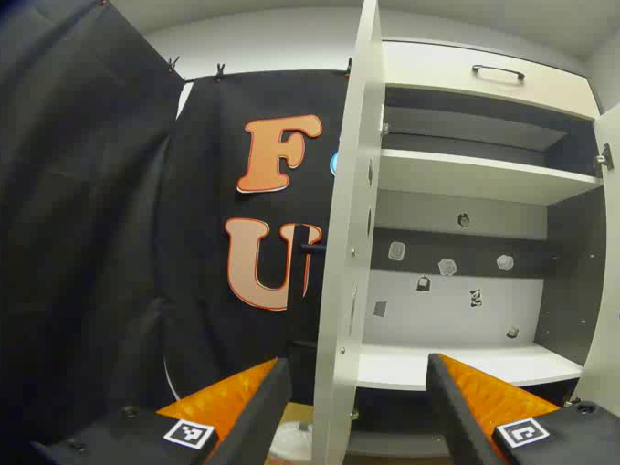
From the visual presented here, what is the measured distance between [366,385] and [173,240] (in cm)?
75.6

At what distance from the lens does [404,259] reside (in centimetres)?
67.3

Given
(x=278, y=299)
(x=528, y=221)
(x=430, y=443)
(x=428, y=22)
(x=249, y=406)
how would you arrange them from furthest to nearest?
(x=428, y=22), (x=278, y=299), (x=528, y=221), (x=430, y=443), (x=249, y=406)

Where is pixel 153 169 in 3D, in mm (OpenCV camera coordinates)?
(-542, -234, 877)

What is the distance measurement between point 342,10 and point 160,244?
4.751 feet

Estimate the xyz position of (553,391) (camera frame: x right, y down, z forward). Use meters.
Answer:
(0.530, 0.431, 0.393)

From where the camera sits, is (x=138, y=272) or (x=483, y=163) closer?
(x=483, y=163)

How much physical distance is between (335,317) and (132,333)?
84.3cm

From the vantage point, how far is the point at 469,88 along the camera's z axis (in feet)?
1.415

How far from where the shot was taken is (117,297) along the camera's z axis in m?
0.739

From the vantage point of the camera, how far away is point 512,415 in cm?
6.6

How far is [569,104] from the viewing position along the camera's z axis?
1.225 feet

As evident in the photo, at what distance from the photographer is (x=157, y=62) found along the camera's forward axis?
2.843 feet

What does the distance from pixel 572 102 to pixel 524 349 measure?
66.0cm

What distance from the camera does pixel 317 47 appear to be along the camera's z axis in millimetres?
994

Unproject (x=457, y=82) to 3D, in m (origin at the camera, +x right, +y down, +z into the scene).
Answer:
(0.268, -0.329, 0.437)

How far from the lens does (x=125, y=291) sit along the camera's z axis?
30.02 inches

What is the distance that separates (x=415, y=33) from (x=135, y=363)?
7.112ft

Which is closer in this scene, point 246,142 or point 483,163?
point 483,163

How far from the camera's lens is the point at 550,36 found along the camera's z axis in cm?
101.2

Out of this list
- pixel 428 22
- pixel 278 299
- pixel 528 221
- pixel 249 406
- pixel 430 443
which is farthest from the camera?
pixel 428 22

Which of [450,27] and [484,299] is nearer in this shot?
[484,299]

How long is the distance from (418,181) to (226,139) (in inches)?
26.45
